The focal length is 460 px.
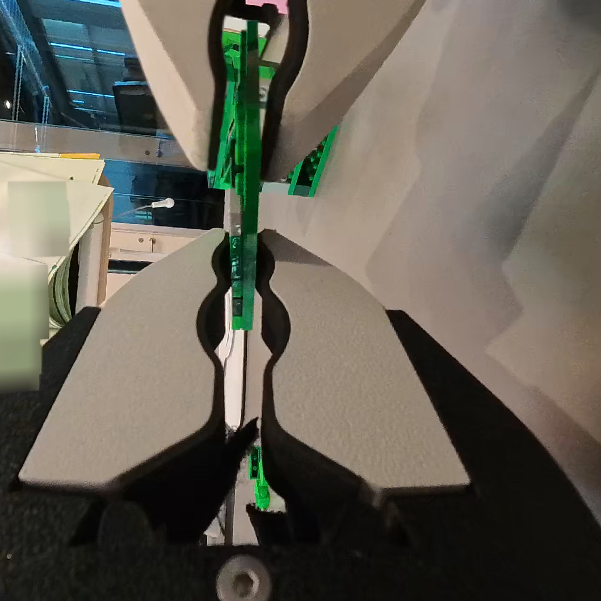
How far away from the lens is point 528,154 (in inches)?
4.77

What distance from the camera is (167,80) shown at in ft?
0.308

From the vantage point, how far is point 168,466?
0.066 meters

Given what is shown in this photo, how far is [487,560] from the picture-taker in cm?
6.2

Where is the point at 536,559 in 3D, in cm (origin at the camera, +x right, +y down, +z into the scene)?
(2.7, 3.1, 6.3)

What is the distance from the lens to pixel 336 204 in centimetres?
24.0

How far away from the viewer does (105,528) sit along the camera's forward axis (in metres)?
0.057

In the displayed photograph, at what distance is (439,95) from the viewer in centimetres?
15.8

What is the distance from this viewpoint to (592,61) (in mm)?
105

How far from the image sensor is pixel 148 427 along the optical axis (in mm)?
70
